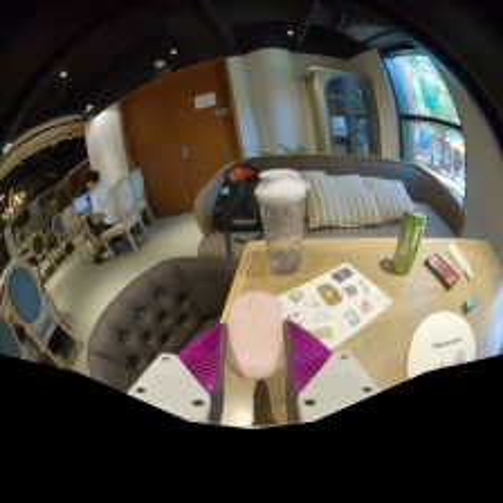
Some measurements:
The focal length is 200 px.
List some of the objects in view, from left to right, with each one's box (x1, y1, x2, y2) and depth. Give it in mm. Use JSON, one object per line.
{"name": "brown tufted armchair", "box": [88, 258, 238, 391], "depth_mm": 581}
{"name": "black backpack", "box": [213, 166, 263, 258], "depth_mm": 1144}
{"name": "clear plastic shaker bottle", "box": [256, 168, 308, 274], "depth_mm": 325}
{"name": "sticker sheet", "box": [278, 263, 393, 350], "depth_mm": 341}
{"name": "striped pillow", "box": [303, 173, 384, 229], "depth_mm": 1052}
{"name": "striped pillow", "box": [364, 177, 413, 222], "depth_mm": 983}
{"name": "green can", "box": [393, 207, 427, 274], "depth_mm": 288}

